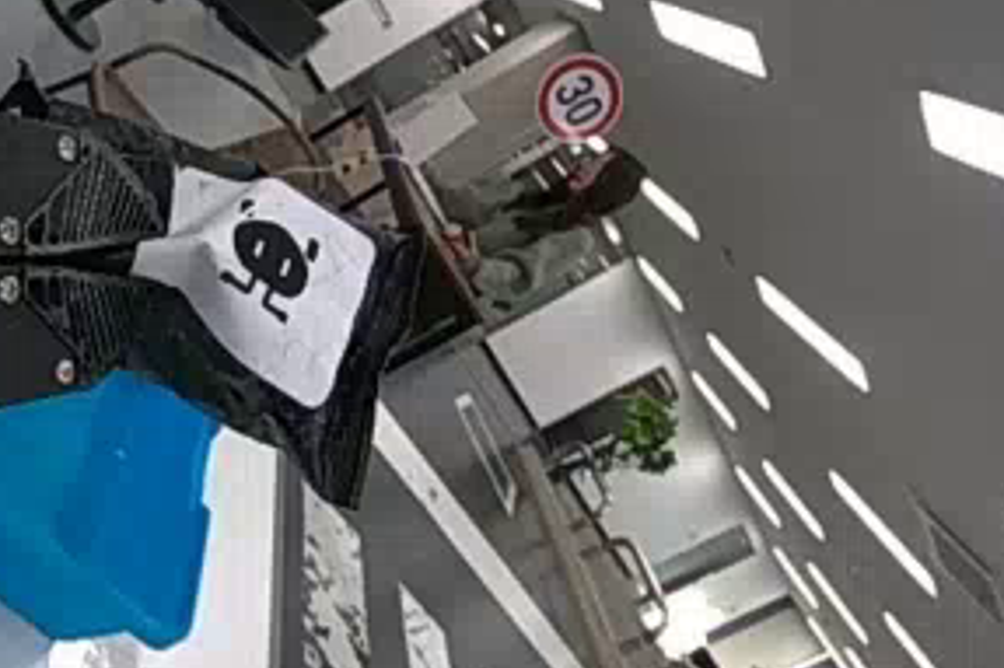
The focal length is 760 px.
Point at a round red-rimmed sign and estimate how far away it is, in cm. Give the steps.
Position in the image: (578, 89)
Edge pixels: (578, 57), (578, 138)
Apparent size = 138 - 57 = 81 px
Real size: about 41.3 cm
Distance from the camera = focal length * real size / apparent size = 760 * 41.3 / 81 = 387.5 cm
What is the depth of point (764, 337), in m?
6.09
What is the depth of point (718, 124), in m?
4.84
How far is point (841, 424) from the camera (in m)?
5.50
